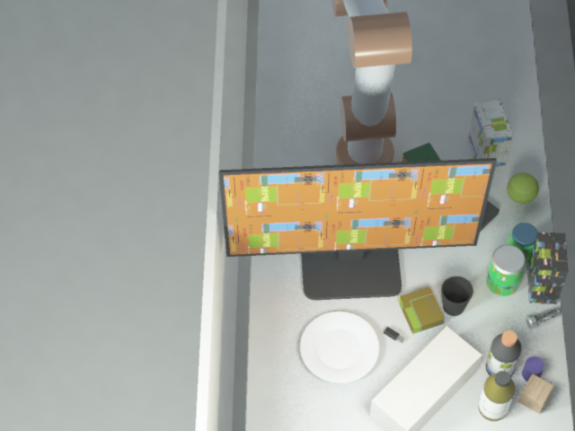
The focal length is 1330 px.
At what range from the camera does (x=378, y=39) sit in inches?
103.62

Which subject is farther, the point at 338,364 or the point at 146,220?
the point at 146,220

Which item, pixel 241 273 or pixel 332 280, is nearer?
pixel 332 280

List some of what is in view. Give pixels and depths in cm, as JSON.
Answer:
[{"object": "monitor", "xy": [354, 217], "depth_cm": 281.9}, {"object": "cup", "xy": [455, 294], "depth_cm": 295.6}]

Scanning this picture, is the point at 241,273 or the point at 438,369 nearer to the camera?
the point at 438,369

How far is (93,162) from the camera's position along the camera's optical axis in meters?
3.96

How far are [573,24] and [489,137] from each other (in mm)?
1312

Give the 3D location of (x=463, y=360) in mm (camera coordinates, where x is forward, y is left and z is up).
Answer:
(2794, -368, -304)

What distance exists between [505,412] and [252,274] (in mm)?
637

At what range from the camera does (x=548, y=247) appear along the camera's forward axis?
285.7 centimetres

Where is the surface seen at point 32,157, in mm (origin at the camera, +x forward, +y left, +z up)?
(3975, 759, 173)

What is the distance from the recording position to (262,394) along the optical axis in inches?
112.18

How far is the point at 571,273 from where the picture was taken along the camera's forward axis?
3765 millimetres

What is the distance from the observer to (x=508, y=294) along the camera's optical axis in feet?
9.70

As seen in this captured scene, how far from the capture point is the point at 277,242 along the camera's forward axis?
9.499 feet

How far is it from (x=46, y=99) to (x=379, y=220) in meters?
1.60

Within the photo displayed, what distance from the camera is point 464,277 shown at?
2.90 metres

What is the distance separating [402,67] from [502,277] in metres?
0.67
